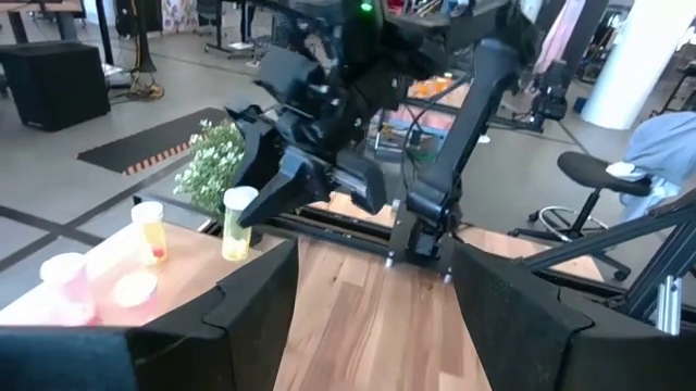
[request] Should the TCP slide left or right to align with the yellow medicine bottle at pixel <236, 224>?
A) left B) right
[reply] A
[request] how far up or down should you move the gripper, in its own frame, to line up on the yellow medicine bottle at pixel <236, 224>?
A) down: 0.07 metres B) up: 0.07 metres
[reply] A
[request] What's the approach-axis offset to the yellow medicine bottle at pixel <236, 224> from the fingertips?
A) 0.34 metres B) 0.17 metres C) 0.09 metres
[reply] B
